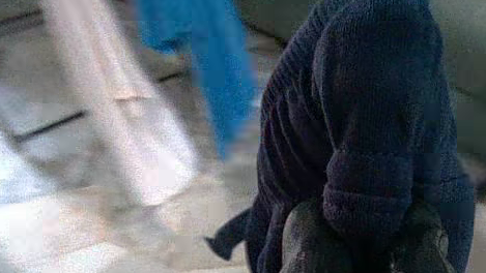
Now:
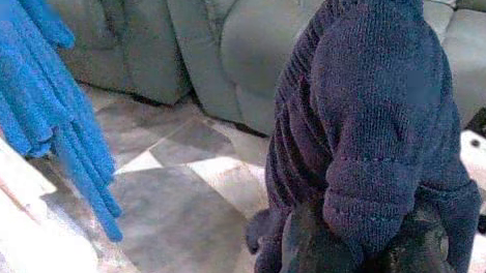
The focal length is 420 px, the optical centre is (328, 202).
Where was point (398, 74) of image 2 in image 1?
moved
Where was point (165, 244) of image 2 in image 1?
hidden
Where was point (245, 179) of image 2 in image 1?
hidden
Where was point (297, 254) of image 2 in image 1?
on the gripper
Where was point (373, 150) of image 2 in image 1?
moved
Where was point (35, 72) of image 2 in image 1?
out of view
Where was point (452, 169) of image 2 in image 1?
on the gripper
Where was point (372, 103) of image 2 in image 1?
moved
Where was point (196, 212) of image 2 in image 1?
hidden
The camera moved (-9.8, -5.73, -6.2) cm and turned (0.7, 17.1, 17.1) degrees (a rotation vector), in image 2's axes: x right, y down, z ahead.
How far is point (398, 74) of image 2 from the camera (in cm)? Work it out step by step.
In image 1: it moved, so can't triangulate
Depth ≈ 7.6 cm
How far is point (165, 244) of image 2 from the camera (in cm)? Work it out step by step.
In image 1: hidden, so can't triangulate
Depth ≈ 112.6 cm
